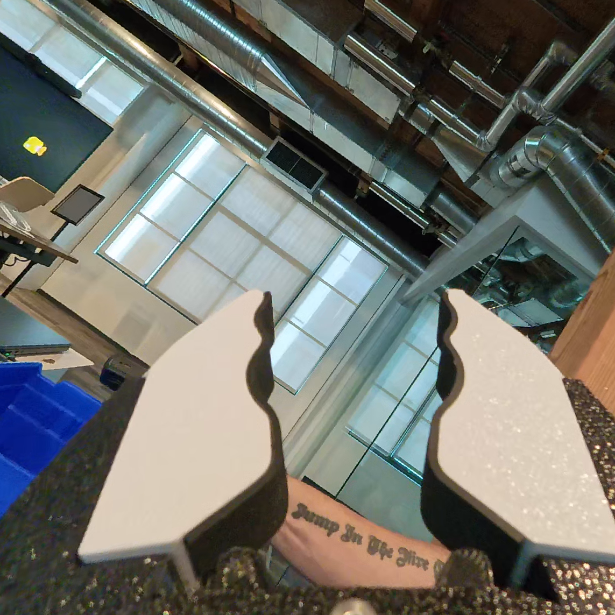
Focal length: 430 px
How far into the scene is pixel (28, 100), counting from the camera, in meters?
Answer:
4.39 meters
What's the depth of pixel (525, 321) in this frame, in meters?
Answer:
3.93 meters
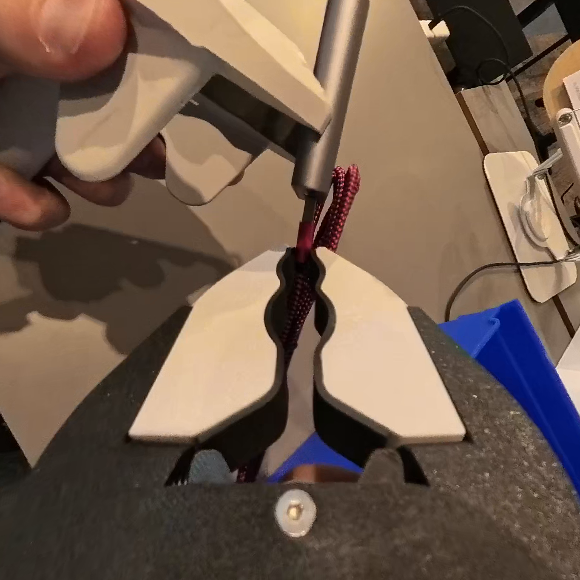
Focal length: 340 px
How far into the scene is pixel (525, 417), counting from the camera, in meters?
Answer:
0.07 meters
What's the depth of pixel (214, 366) in this frame, in meters?
Answer:
0.08 meters
